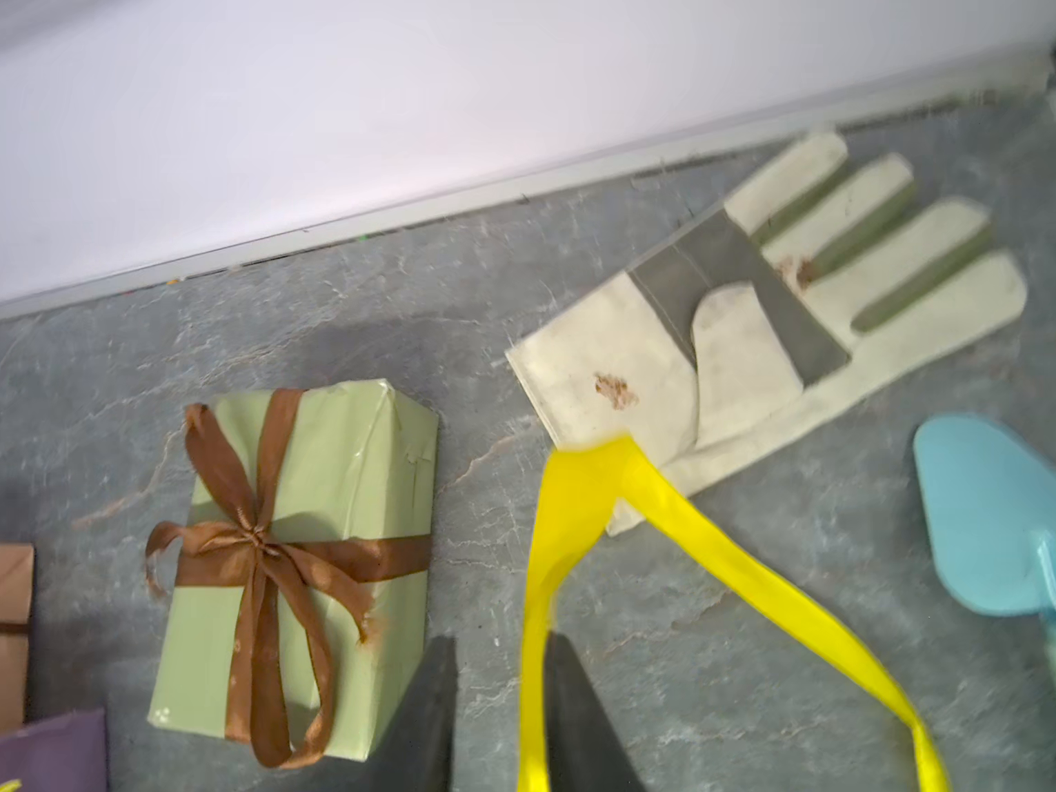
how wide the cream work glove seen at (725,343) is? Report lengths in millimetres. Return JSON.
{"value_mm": 139}
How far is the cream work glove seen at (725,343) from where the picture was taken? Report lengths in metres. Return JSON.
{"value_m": 0.273}
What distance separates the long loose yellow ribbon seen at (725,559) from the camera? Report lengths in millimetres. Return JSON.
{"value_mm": 251}
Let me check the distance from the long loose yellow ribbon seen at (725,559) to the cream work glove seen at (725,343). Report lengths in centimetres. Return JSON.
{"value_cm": 11.4}
